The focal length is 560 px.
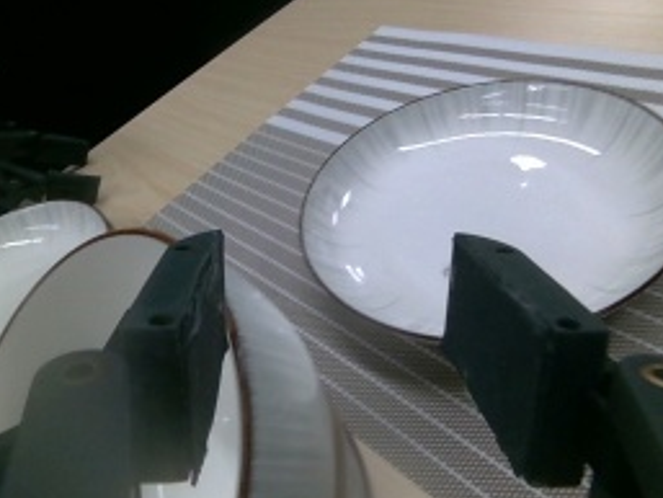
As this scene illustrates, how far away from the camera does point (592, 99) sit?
0.993 ft

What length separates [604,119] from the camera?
0.298m

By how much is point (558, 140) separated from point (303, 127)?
0.184 meters

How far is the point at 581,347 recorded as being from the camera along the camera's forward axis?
72 mm

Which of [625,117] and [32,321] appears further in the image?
[625,117]

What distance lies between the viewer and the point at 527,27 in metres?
0.429

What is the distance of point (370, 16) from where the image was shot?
52.3cm

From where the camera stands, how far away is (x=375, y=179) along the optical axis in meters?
0.335

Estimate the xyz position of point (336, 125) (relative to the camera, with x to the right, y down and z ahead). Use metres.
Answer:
(0.003, -0.091, 0.410)

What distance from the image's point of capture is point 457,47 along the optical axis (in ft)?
1.432

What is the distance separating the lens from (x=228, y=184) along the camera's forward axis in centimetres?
40.0

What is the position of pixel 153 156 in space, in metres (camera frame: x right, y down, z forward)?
(-0.151, -0.079, 0.464)

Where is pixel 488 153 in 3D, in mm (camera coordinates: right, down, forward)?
(90, -55, 329)

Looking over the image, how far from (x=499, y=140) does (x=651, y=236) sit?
0.346ft

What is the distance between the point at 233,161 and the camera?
41.9 cm

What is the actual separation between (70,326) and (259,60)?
0.398 metres

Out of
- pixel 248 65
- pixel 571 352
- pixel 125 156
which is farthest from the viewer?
pixel 248 65

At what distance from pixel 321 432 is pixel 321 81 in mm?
384

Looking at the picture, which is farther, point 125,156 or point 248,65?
point 248,65

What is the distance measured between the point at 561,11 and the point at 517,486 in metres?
0.360

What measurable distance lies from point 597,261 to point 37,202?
363mm

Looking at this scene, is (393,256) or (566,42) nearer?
(393,256)

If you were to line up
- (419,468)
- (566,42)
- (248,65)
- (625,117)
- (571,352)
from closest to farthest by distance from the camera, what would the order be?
(571,352) → (419,468) → (625,117) → (566,42) → (248,65)
